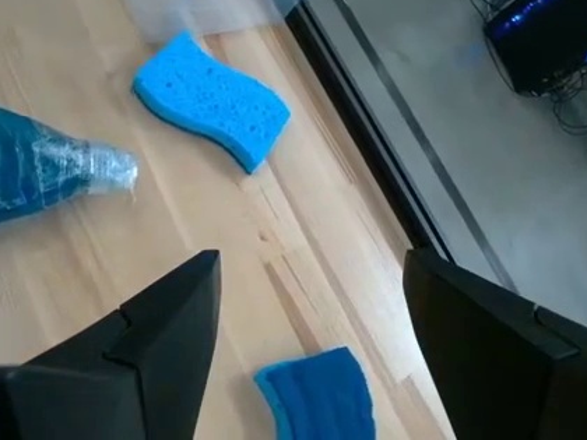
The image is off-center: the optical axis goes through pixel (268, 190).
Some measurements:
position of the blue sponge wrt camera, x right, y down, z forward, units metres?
(-0.045, -0.066, 0.326)

